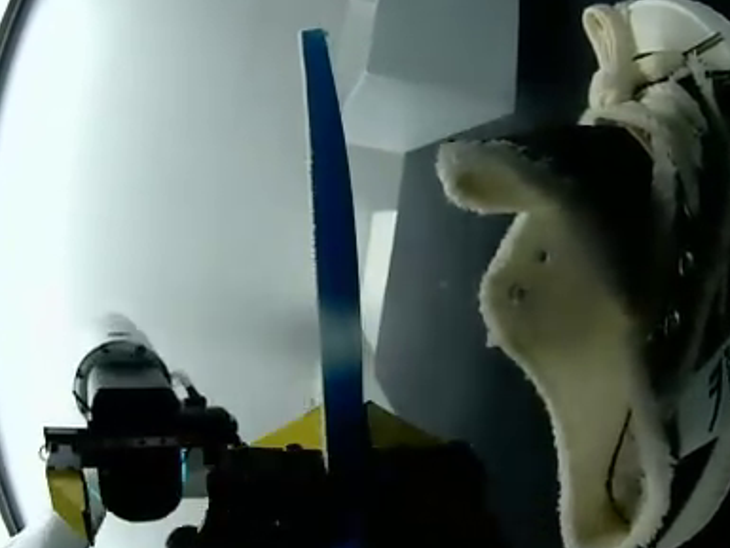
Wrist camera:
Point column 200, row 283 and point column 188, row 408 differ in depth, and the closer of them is point column 188, row 408.
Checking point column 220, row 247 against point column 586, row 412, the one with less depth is point column 586, row 412.
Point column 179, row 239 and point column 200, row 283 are 0.2 metres apart.
